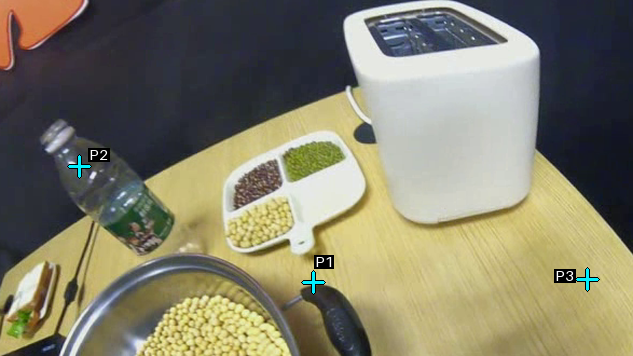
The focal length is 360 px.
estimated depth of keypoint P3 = 16.9 cm
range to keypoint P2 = 22.1 cm
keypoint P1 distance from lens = 24.5 cm
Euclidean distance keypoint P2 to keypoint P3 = 35.9 cm
